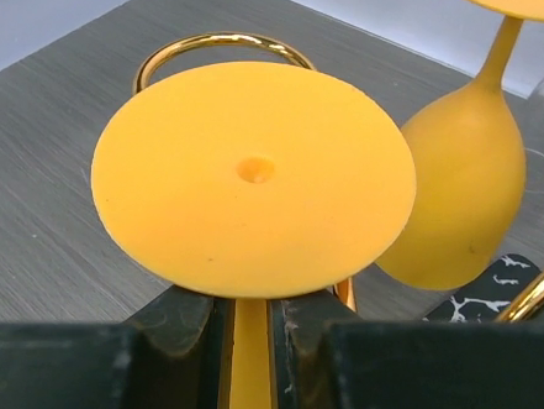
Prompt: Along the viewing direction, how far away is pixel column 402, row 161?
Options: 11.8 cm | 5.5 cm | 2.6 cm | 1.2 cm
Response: 11.8 cm

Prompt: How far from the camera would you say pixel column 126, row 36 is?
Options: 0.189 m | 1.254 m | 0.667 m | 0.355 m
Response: 0.667 m

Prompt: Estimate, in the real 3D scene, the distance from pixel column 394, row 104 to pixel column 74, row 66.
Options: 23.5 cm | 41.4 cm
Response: 41.4 cm

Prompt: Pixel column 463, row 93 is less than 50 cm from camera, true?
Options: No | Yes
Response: Yes

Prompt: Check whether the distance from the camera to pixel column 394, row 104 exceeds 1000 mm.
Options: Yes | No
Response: No

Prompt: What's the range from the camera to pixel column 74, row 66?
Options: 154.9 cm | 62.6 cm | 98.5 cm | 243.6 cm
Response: 62.6 cm

